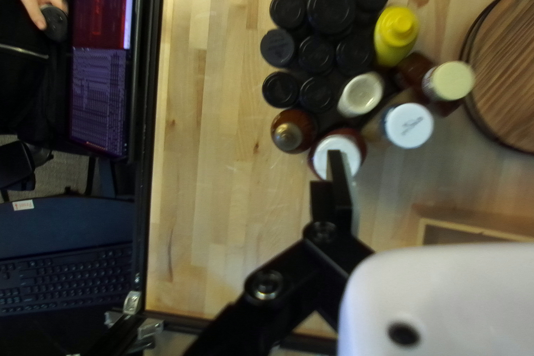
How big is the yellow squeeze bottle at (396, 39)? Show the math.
True size ≈ 6.6 cm
Edge pixels: (396, 6), (396, 64)
Size in pixels = 64 - 6 = 58 px
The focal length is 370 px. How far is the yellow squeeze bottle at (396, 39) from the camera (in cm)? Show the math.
Distance from the camera = focal length · true size / size in pixels = 370 · 6.6 / 58 = 42.1 cm
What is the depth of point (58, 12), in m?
0.737
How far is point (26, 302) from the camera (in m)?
0.856
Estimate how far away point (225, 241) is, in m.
0.597
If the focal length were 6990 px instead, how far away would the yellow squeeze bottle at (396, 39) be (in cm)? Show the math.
Distance from the camera = focal length · true size / size in pixels = 6990 · 6.6 / 58 = 795.4 cm
